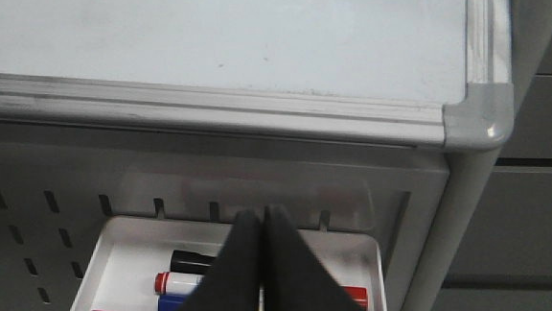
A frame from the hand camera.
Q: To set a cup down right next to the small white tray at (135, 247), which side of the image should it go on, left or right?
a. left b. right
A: a
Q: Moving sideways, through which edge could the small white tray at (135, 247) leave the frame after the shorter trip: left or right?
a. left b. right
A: a
